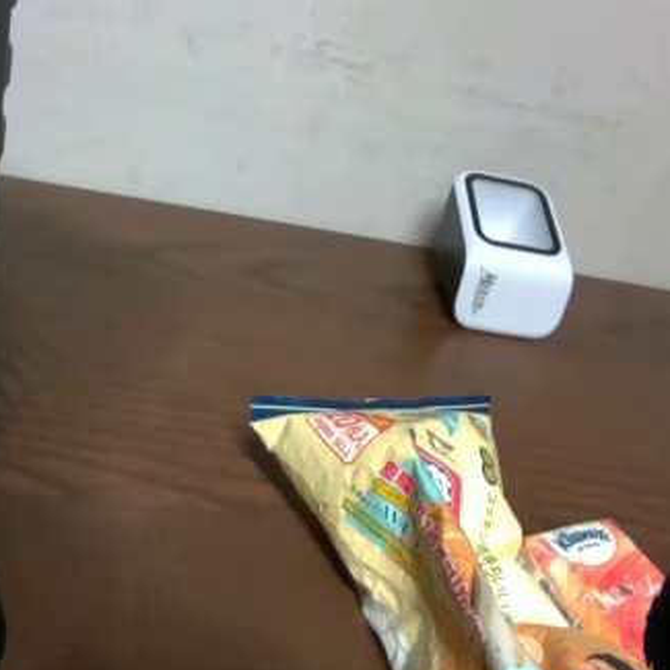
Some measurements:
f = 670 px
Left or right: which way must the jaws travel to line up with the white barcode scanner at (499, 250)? right
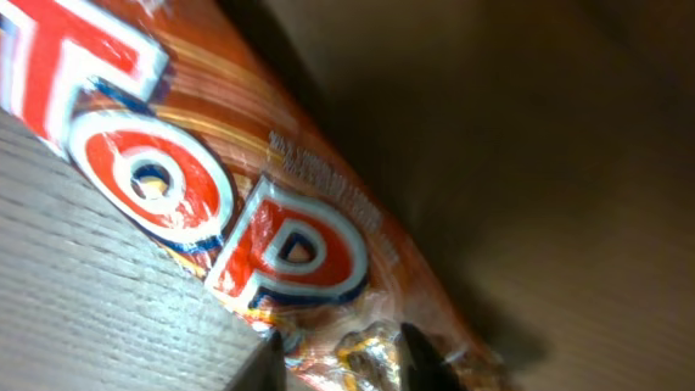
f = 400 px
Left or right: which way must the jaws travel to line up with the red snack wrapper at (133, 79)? left
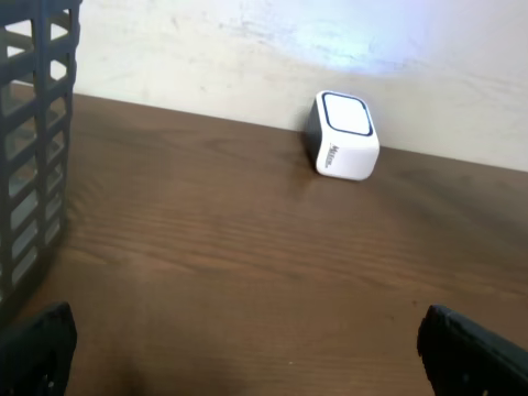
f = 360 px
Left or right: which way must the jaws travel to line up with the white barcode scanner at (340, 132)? right
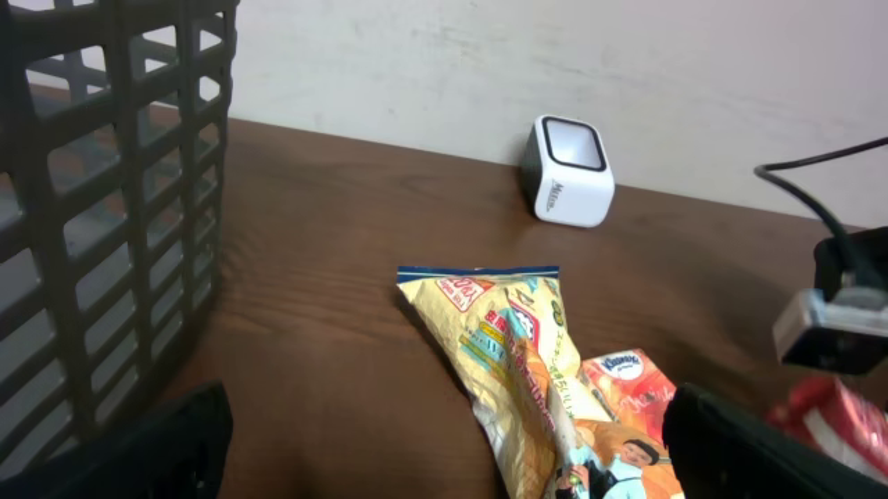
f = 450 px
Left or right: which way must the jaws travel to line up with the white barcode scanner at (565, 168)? right
